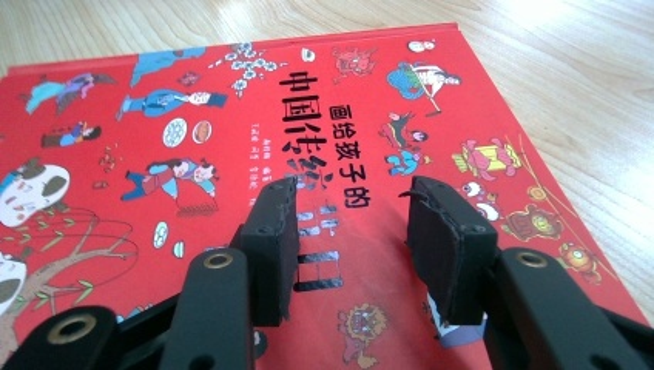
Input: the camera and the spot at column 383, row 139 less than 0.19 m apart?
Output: yes
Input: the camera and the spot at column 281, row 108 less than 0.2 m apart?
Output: yes
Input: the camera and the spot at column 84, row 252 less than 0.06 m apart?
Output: no
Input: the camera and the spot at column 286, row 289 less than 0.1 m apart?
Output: yes
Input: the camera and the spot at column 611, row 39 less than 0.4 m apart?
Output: yes
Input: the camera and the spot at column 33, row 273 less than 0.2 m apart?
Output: yes
